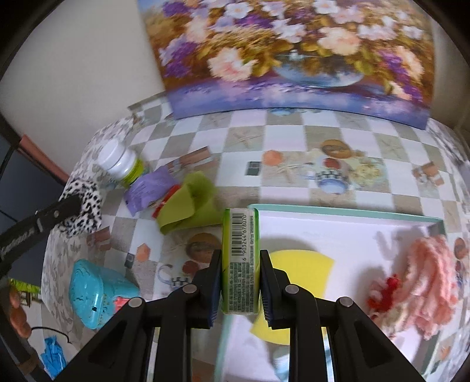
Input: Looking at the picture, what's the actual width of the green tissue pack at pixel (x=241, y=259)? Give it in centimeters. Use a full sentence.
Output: Edge to edge, the green tissue pack at pixel (x=241, y=259) spans 2.1 cm.
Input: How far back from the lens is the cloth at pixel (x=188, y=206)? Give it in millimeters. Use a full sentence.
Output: The distance between the lens and the cloth at pixel (x=188, y=206) is 204 mm.
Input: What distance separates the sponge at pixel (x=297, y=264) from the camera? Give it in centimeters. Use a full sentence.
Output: The distance from the camera to the sponge at pixel (x=297, y=264) is 16.1 cm.
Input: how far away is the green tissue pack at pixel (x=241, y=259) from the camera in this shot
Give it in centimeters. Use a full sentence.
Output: Along the camera's viewing axis, the green tissue pack at pixel (x=241, y=259) is 9.8 cm out.
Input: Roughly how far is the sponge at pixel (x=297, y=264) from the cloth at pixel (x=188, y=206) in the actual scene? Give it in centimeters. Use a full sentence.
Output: The vector from the sponge at pixel (x=297, y=264) to the cloth at pixel (x=188, y=206) has a length of 13.5 cm.
